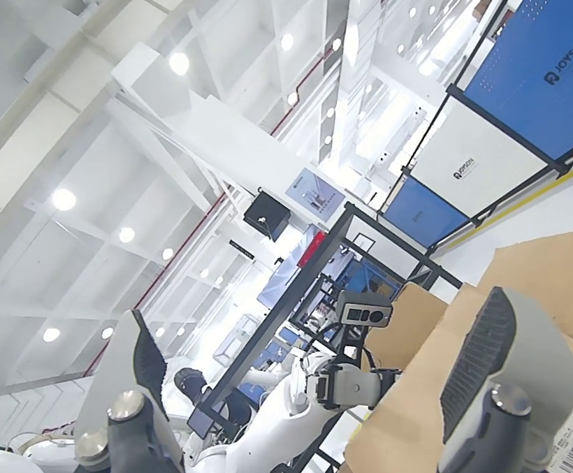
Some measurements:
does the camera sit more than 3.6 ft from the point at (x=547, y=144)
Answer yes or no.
Yes
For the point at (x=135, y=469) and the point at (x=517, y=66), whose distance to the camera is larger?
Of the point at (x=135, y=469) and the point at (x=517, y=66), the more remote from the camera is the point at (x=517, y=66).
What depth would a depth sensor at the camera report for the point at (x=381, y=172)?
Measured from the camera, the point at (x=381, y=172) is 19.8 ft away.
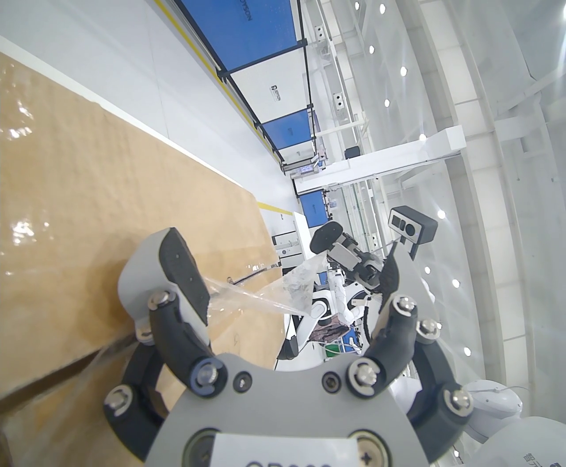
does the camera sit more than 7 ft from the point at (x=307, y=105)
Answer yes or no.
Yes
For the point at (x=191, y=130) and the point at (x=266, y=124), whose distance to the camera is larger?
Of the point at (x=191, y=130) and the point at (x=266, y=124), the more remote from the camera is the point at (x=266, y=124).
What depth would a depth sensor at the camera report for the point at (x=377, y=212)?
Measured from the camera, the point at (x=377, y=212) is 22.4 ft away.
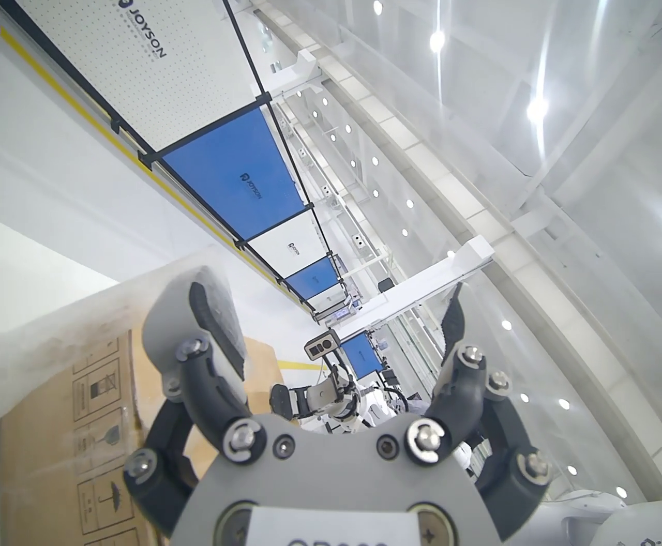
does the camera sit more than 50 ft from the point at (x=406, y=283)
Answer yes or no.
No
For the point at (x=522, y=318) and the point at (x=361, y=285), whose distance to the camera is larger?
Of the point at (x=522, y=318) and the point at (x=361, y=285), the more remote from the camera is the point at (x=361, y=285).
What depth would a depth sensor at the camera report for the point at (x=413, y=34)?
Measured from the camera, the point at (x=413, y=34) is 16.1 ft away.
